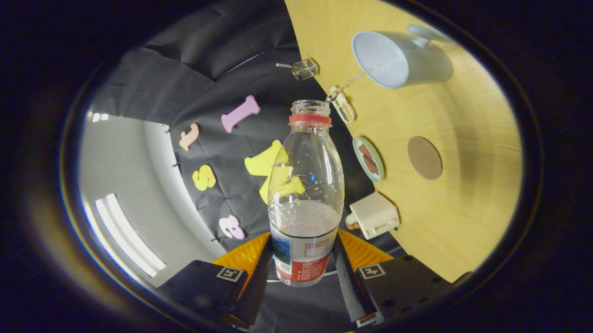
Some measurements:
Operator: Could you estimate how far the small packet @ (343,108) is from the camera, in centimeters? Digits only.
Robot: 48.0
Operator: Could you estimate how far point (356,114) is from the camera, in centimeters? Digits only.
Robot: 47.0
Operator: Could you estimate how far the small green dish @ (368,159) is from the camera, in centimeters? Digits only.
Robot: 56.1
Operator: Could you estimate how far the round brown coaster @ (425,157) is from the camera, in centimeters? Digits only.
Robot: 23.0
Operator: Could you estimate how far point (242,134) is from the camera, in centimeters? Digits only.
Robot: 85.7
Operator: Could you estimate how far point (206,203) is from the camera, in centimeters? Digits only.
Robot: 107.3
